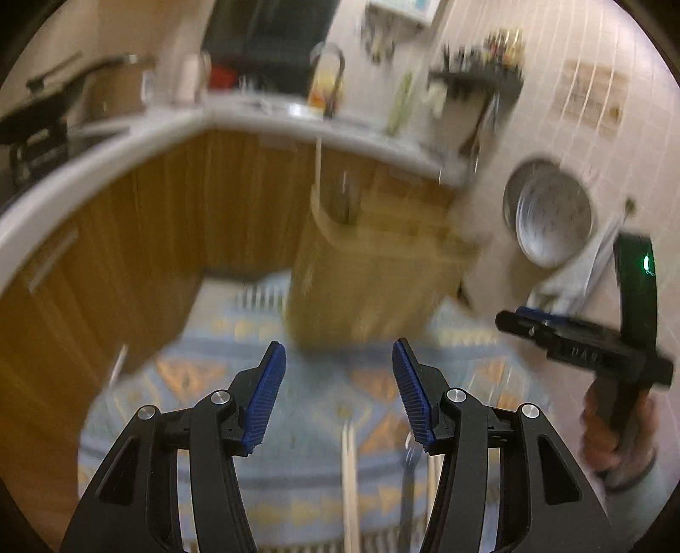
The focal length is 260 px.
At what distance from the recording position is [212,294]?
3.788ft

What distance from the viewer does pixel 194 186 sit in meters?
0.801

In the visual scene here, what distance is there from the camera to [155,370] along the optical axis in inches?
7.57

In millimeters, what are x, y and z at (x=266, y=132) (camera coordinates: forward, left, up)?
(790, 261, 528)

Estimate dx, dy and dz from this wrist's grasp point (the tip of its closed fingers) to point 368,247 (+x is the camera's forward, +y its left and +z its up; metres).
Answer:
(0.067, -0.021, 0.061)

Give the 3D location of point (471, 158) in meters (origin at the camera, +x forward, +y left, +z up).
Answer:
(0.812, -0.487, 0.458)

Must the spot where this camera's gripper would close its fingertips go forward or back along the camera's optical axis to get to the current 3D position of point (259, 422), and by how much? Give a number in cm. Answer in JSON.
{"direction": "back", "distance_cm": 5.5}

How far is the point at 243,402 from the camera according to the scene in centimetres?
7.5

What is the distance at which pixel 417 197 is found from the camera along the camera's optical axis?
1.019 m

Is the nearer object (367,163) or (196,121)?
(196,121)

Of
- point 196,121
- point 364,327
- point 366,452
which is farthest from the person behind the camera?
point 196,121

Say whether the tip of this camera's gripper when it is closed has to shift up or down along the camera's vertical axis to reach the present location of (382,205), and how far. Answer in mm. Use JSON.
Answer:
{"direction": "up", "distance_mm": 113}

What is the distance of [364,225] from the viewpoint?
266mm

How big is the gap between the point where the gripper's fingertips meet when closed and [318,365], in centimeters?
14.7

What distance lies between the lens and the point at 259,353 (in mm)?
251

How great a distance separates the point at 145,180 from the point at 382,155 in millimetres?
789

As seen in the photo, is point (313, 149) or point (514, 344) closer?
point (514, 344)

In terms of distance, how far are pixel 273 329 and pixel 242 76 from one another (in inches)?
59.26

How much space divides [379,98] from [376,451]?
5.064 feet

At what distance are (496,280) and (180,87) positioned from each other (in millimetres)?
1415

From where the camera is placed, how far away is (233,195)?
94.8cm

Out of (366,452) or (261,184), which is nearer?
(366,452)

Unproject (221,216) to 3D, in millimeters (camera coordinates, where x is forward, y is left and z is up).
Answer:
(1008, 508, 276)

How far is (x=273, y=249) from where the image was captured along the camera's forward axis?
3.784 feet

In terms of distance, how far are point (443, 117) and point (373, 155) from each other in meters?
0.616

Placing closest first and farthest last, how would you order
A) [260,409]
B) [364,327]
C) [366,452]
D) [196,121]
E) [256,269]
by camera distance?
[260,409], [366,452], [364,327], [196,121], [256,269]

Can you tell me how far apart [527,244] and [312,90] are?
48.05 inches
